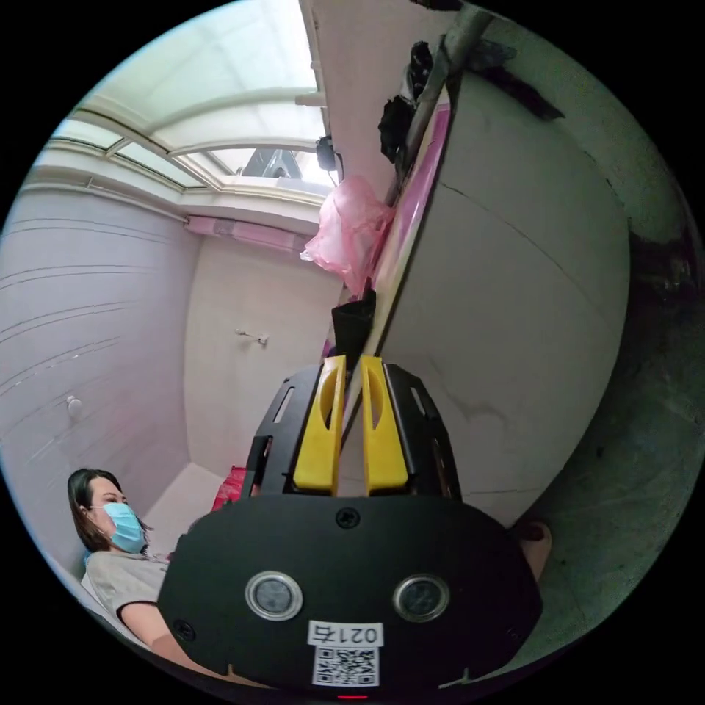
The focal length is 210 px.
### What distance is the spot at pixel x=217, y=408 from the camera at, in metres? Roughly is fine. Format: JSON
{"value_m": 2.8}

### What distance is the spot at pixel x=247, y=302 from the camera at, in metres? Roughly is fine. Format: JSON
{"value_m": 2.3}

### What distance is the spot at pixel x=352, y=202 from the camera at, in metres? Roughly is fine. Format: JSON
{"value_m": 0.6}

### What distance is the spot at pixel x=211, y=200 from the camera at, in metres? Roughly is fine. Format: JSON
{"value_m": 1.3}

### What distance is the spot at pixel x=248, y=380 from the camera at, in metres? Roughly is fine. Format: JSON
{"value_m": 2.6}

### What distance is the spot at pixel x=308, y=295 from the camera at, in metres? Roughly is fine. Format: JSON
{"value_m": 2.3}

### Give the depth of the spot at pixel x=252, y=271 relative to the camera. In metres, please. Roughly is fine. Format: JSON
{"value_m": 2.2}

